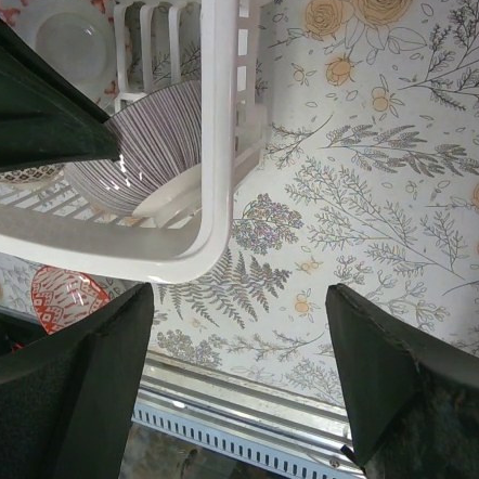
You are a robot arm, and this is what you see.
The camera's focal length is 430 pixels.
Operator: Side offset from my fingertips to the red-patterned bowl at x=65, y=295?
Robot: left: 20.0 cm
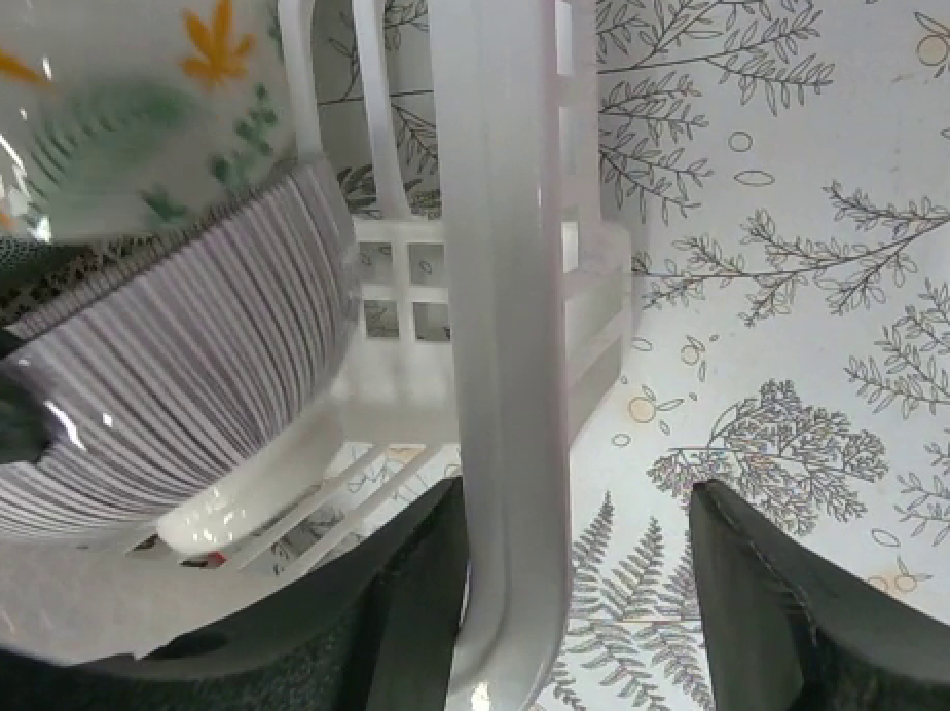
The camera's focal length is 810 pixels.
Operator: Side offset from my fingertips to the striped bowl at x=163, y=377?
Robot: left: 7.4 cm
